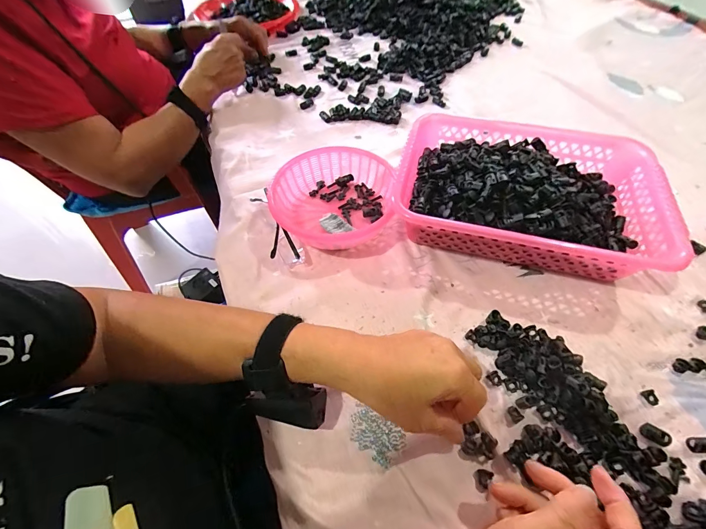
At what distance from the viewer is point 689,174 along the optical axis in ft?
1.631

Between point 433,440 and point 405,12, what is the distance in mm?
878

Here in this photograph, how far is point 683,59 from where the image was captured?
703 mm

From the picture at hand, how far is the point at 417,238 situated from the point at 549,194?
154mm

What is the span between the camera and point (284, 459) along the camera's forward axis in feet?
0.979

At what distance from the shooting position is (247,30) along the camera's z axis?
26.12 inches

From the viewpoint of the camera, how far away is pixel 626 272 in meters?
0.359

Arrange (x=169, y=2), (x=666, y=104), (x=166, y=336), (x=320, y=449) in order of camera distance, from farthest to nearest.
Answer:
(x=169, y=2), (x=666, y=104), (x=320, y=449), (x=166, y=336)

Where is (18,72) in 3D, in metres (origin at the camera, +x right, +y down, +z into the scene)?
(-0.445, -0.256, 0.436)

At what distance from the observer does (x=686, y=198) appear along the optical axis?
1.556ft

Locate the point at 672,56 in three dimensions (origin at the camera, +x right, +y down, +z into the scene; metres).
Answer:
(0.689, -0.449, 0.707)

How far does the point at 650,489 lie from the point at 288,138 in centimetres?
61.2

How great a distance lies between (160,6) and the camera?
186.0cm

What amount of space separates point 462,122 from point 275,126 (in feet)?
1.040

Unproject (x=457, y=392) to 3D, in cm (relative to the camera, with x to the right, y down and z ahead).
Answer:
(8.3, 10.1, 25.8)

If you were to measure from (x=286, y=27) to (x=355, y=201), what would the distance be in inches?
24.31

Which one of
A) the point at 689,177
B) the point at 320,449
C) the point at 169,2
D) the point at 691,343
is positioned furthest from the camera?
the point at 169,2

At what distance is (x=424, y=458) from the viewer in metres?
0.295

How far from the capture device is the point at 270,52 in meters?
0.723

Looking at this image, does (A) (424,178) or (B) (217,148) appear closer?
(A) (424,178)

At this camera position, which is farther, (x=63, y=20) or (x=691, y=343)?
(x=63, y=20)

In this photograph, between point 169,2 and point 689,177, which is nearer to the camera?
point 689,177

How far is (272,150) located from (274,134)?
4.1 cm
